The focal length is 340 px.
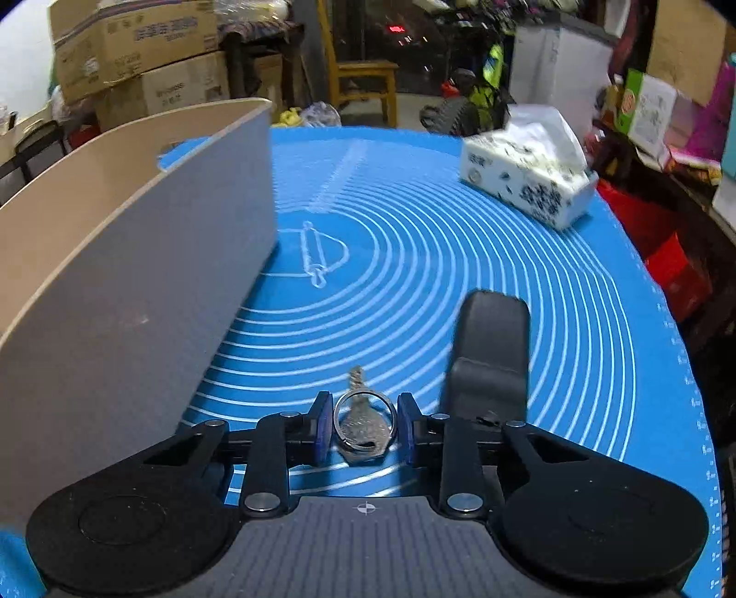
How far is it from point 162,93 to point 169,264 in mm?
940

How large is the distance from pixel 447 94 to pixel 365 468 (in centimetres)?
218.9

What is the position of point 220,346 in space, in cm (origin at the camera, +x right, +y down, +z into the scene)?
(-9.1, 1.3, 20.4)

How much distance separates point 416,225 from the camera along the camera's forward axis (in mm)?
293

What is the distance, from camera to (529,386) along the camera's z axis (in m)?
0.184

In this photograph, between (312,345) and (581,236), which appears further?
(581,236)

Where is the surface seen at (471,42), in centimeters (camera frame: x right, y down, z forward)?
(25.7, -68.6, 59.6)

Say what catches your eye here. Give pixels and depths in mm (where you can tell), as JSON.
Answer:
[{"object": "mat", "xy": [414, 257], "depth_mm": 263}, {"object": "ring", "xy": [363, 425]}, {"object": "black case", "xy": [490, 349], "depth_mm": 185}, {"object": "bin", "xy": [137, 257], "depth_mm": 106}, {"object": "tissue pack", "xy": [528, 180], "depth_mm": 289}]

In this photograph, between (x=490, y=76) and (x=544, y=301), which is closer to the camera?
(x=544, y=301)

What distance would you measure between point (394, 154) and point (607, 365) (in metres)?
0.354

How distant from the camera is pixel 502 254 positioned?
0.877 ft

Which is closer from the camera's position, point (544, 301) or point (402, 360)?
point (402, 360)

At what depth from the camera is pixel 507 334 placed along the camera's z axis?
7.59 inches

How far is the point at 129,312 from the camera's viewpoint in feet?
0.352

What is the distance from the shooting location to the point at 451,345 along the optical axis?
8.07 inches

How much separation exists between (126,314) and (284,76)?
1809 mm

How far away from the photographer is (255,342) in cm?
20.7

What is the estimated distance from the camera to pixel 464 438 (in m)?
0.084
